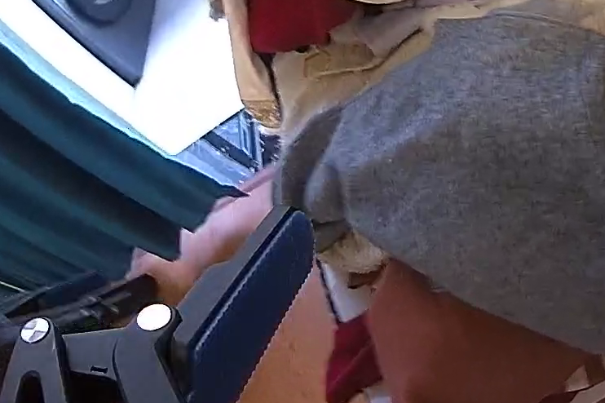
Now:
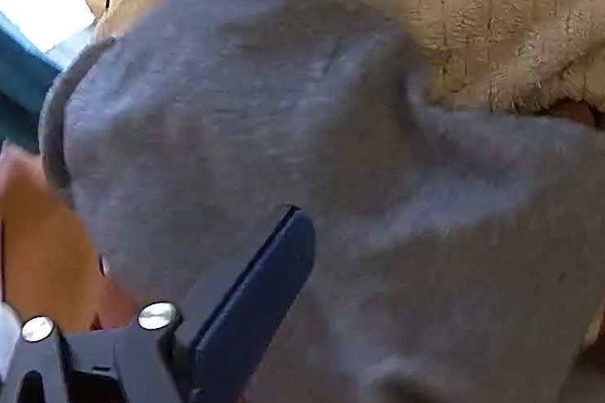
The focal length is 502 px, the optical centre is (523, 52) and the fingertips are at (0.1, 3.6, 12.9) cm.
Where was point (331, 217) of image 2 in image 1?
out of view
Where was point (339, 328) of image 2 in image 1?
out of view
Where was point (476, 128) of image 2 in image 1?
out of view
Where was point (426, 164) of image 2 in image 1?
out of view
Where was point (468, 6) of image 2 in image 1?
out of view
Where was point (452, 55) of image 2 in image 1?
out of view
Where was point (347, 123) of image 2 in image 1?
[603, 98]
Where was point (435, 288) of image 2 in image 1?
out of view
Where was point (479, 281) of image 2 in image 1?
out of view
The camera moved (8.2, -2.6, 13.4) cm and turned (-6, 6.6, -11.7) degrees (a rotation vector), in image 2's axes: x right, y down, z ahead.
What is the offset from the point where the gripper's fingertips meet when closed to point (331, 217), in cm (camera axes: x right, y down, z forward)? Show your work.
Match in image 1: out of view, so can't triangulate
Depth ~ 17.7 cm
Right of the camera ~ -7.5 cm
Down from the camera ~ 6.4 cm
Offset = (right, down, depth) - fingertips = (-7.5, 6.4, 17.7) - (0.1, 3.6, 12.9) = (-7.6, 2.8, 4.8) cm
Is that point where the fingertips would close? no
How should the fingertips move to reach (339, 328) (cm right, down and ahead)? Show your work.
Match in image 1: out of view, so can't triangulate
Depth ~ 16.5 cm
Right of the camera ~ -7.2 cm
Down from the camera ~ 10.8 cm
Offset = (right, down, depth) - fingertips = (-7.2, 10.8, 16.5) - (0.1, 3.6, 12.9) = (-7.3, 7.2, 3.6) cm
Is that point where the fingertips would close? no
